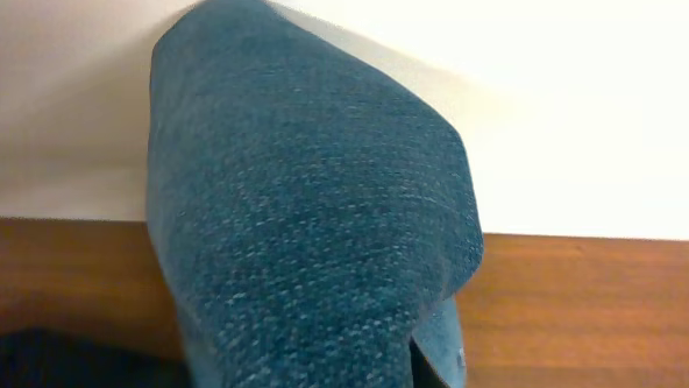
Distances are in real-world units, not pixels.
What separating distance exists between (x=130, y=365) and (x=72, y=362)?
46mm

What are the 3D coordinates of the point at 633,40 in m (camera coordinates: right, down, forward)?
(0.170, -0.090, 0.219)

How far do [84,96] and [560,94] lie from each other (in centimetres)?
33.3

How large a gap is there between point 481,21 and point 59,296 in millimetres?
462

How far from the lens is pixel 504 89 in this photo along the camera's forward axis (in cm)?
25.5

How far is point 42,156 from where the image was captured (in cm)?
32.8

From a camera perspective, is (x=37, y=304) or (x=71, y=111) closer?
(x=71, y=111)

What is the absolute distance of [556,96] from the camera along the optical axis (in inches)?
10.21

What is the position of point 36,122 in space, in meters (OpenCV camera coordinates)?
(-0.238, -0.055, 0.290)

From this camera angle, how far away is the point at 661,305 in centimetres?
43.3

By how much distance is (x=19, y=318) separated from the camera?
0.377 m

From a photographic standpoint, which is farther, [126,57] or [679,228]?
[679,228]

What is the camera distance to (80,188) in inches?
14.78

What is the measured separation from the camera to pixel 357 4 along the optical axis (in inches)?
7.96

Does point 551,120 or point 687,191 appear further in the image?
point 687,191

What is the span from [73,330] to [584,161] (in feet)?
1.680

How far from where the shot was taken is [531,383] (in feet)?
1.256
